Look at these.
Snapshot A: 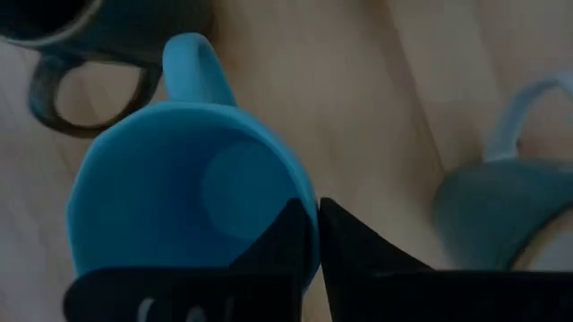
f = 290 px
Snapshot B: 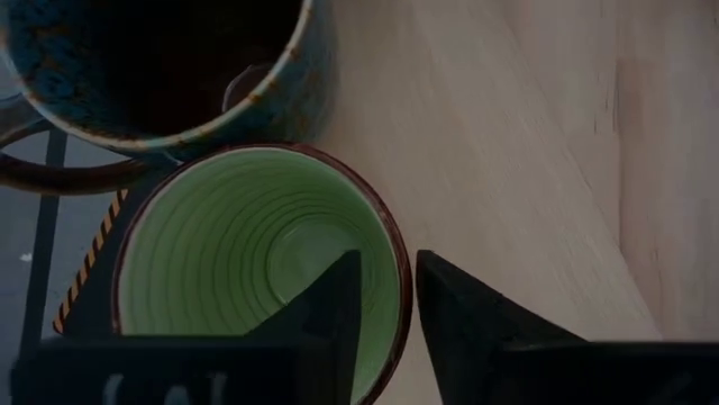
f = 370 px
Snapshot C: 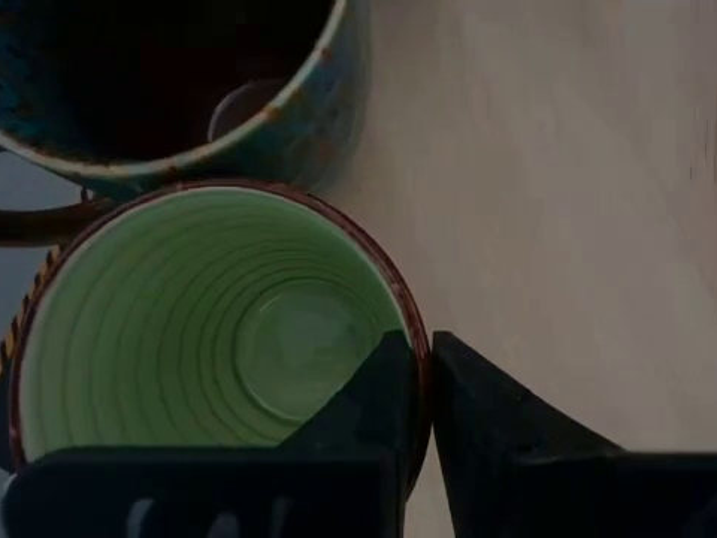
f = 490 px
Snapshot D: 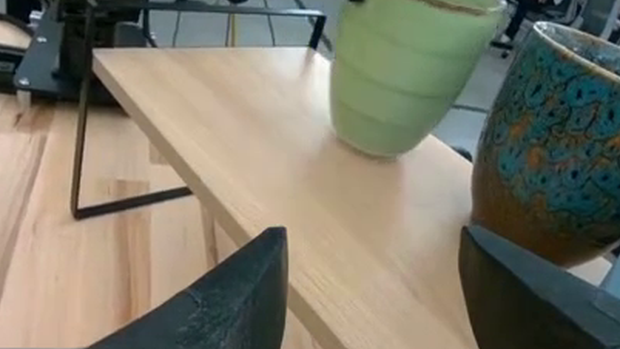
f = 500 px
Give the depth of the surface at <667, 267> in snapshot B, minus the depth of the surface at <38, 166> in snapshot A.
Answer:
0.048 m
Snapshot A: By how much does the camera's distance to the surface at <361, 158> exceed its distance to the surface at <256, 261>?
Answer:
0.151 m
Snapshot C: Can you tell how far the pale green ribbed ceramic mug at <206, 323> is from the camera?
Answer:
0.134 m
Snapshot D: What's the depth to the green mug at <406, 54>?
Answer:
0.258 m
